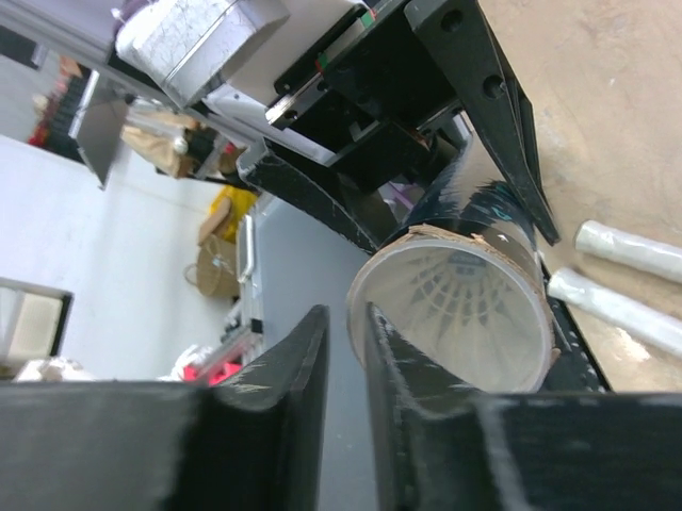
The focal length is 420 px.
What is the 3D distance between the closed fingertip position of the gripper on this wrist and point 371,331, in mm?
34

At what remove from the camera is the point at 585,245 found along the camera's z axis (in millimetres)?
363

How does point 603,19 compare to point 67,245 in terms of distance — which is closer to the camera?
point 603,19

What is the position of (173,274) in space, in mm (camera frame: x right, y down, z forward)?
(-1071, 73, 2536)

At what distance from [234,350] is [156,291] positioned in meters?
1.829

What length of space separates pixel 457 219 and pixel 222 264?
8.055 ft

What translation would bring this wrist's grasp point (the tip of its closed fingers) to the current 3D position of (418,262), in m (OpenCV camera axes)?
(0.030, -0.018, 0.023)

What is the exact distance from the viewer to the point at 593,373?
351 mm

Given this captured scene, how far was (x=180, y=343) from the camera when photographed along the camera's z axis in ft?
7.741

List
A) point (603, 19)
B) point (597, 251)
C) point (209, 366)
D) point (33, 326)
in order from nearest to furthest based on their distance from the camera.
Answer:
point (597, 251)
point (603, 19)
point (209, 366)
point (33, 326)

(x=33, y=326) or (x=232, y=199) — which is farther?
(x=232, y=199)

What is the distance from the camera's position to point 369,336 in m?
0.110

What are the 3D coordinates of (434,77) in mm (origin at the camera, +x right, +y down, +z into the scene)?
(38, -83, 187)

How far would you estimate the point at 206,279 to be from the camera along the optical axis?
100.89 inches

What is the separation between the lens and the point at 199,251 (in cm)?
263.5

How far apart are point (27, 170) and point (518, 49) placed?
2.653 meters

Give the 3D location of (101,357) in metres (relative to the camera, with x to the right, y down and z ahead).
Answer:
(-1.226, 0.471, 2.053)

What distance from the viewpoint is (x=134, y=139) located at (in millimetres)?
1495

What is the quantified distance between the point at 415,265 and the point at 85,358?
2294 millimetres

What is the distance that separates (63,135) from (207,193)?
92.2cm

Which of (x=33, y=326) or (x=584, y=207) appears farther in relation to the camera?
(x=33, y=326)

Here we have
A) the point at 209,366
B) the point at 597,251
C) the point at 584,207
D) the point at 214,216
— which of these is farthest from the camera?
the point at 214,216

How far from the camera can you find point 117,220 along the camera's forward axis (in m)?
2.462

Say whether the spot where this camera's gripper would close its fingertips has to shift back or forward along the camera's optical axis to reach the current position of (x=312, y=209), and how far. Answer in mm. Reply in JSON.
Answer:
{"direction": "forward", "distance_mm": 57}

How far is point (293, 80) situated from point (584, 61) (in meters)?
0.402

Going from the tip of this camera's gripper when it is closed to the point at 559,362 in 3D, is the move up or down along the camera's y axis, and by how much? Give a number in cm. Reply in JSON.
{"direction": "down", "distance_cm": 7.2}

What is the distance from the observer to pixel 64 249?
218.3 centimetres
